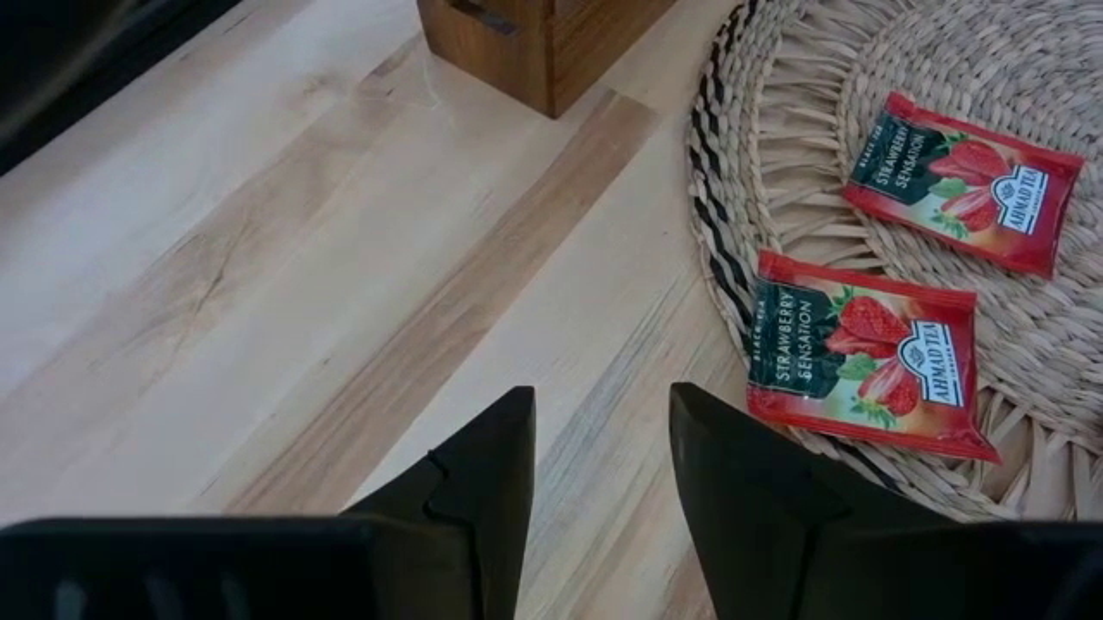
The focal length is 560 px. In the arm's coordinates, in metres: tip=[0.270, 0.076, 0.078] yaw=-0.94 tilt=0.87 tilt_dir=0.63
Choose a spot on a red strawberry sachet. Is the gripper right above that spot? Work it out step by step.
Red strawberry sachet: at (867, 350)
Going straight down, the gripper lands at: (586, 496)
Gap right in the picture: about 0.093 m
Gap up in the picture: about 0.043 m
Picture right, in the arm's axes = (cos(yaw), sin(yaw)) = (cos(-0.94), sin(-0.94)) = (0.590, -0.808)
Picture up, in the arm's axes = (-sin(yaw), cos(yaw)) = (0.808, 0.590)
Move = gap right * picture right + gap up * picture up = 0.093 * (0.590, -0.808) + 0.043 * (0.808, 0.590) = (0.090, -0.050) m
Goal = tip + move = (0.270, 0.076) + (0.090, -0.050) = (0.360, 0.026) m
Distance to move = sqrt(0.090^2 + (-0.050)^2) = 0.103 m
Lined up (within 0.02 m)? 0.103 >= 0.02, so no
